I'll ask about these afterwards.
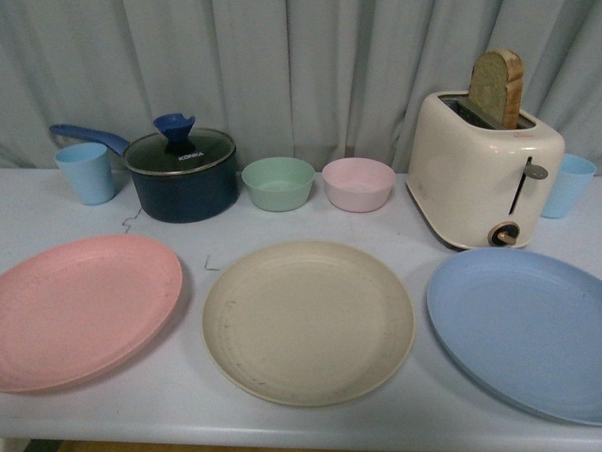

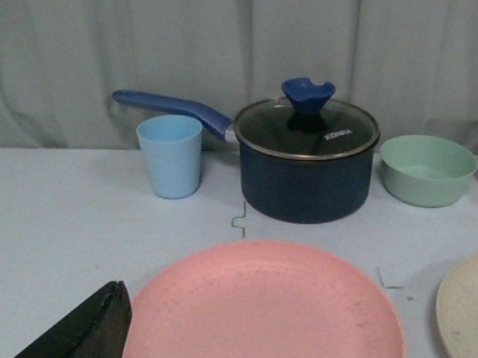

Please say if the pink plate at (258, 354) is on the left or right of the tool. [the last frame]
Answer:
left
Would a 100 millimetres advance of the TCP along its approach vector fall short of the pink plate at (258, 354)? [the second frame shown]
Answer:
yes
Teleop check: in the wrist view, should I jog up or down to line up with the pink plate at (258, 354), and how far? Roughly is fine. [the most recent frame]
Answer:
257 millimetres down
